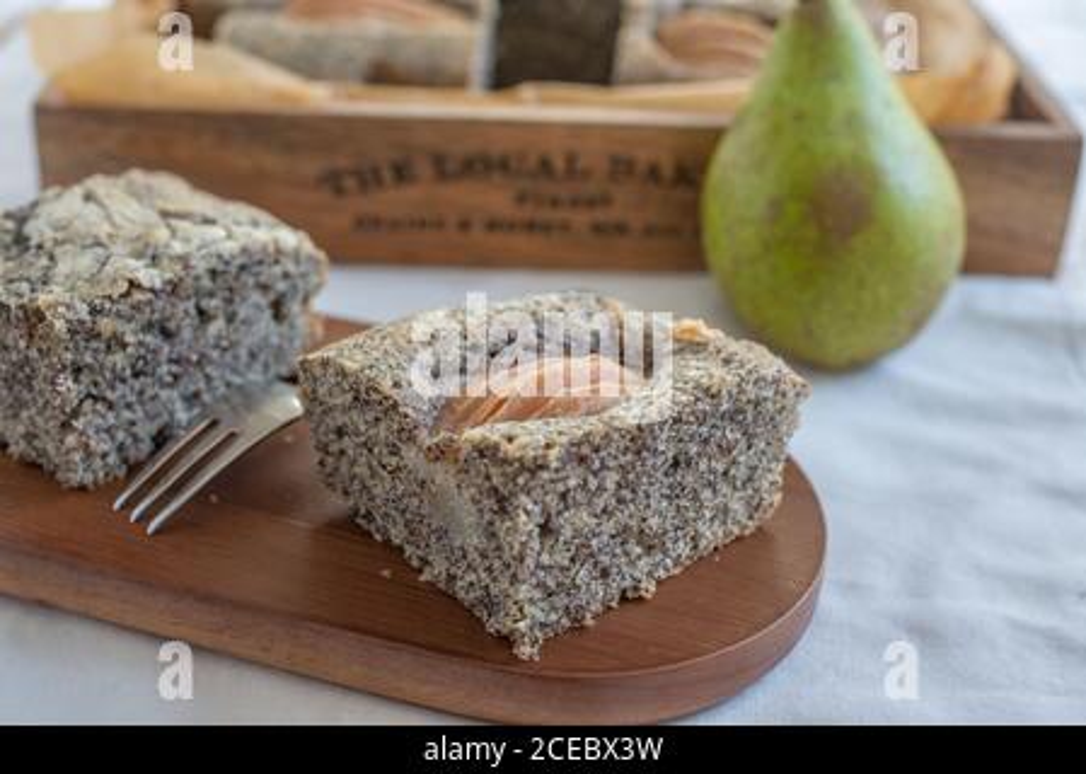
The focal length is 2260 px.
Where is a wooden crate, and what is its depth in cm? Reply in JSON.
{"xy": [530, 177], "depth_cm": 54.0}
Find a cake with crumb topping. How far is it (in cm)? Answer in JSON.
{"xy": [552, 458], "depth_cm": 38.4}
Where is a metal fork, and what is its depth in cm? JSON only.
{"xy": [209, 451], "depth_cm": 43.8}
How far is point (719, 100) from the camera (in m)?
0.547
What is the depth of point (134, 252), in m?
0.441
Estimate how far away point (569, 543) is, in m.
0.397
